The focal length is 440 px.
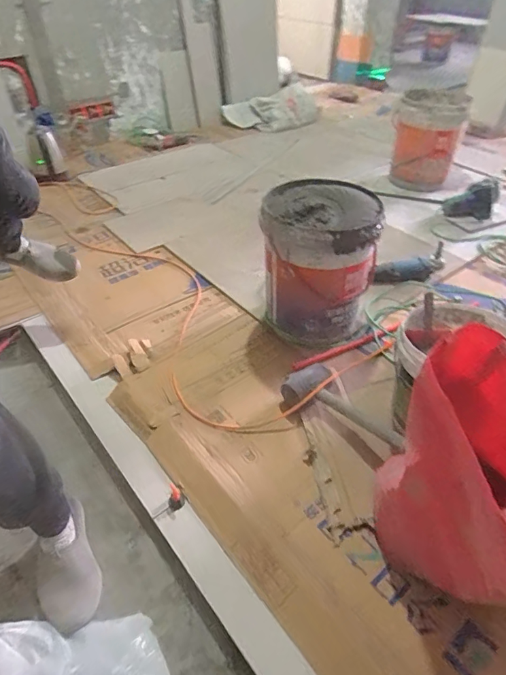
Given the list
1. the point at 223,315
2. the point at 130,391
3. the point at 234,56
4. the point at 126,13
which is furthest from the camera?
the point at 234,56

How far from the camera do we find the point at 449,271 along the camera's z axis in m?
1.38

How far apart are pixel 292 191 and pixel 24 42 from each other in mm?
1504

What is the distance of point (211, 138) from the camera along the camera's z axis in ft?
7.76

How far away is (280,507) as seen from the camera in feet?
2.87

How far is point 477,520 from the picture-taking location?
2.065 feet

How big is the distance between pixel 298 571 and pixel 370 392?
443 millimetres

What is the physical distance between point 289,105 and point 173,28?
0.68 m

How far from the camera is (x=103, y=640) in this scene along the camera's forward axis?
72.6 centimetres

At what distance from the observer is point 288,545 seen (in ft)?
2.70

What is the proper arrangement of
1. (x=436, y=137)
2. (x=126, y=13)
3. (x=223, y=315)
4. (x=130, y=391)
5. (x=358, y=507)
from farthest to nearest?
(x=126, y=13) > (x=436, y=137) > (x=223, y=315) > (x=130, y=391) > (x=358, y=507)

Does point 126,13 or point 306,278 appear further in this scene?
point 126,13

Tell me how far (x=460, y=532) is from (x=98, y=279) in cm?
124.3

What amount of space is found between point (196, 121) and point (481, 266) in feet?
5.42

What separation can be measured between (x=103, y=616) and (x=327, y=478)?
488 mm

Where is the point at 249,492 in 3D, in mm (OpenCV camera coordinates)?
(-8, 315, 895)

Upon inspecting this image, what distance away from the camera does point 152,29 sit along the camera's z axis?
2045 millimetres

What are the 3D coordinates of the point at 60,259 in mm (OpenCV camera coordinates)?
(-508, -206, 1164)

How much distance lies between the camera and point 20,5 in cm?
173.4

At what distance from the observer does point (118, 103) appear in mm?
2188

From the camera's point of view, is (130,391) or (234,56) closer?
(130,391)

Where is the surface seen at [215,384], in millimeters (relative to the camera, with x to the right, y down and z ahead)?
(-94, 120, 1119)
